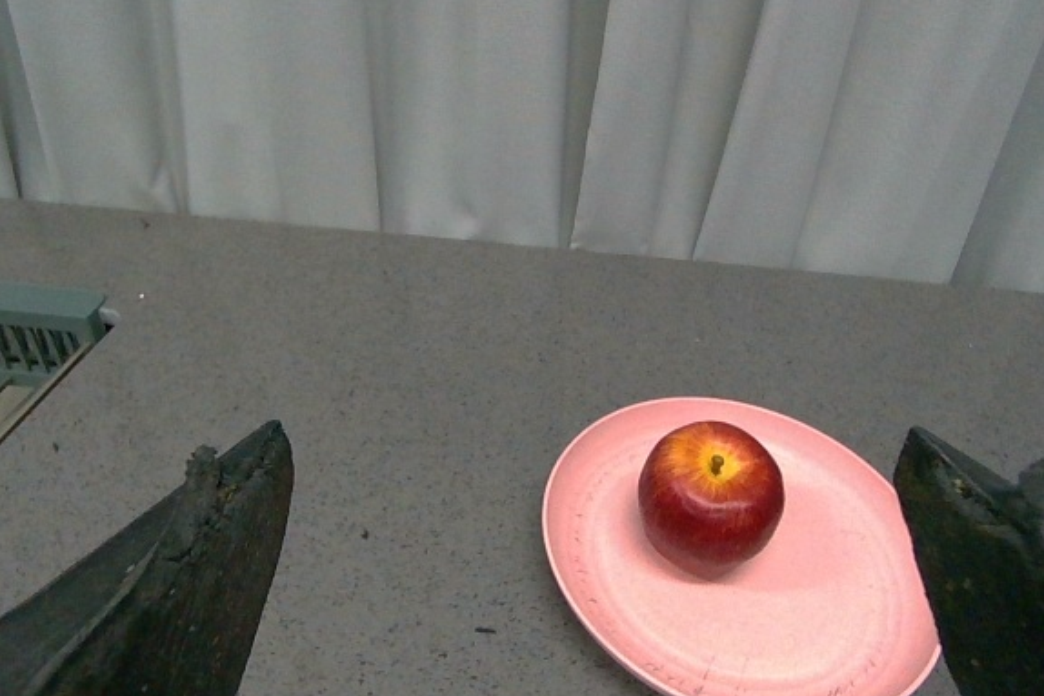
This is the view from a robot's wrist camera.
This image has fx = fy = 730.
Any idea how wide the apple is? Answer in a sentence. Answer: To grasp the apple, the gripper must open about 3.0 inches.
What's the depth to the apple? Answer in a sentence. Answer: From where the picture was taken, the apple is about 15.1 inches away.
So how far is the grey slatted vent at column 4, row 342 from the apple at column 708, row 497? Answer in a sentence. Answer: The Euclidean distance from the grey slatted vent to the apple measures 24.2 inches.
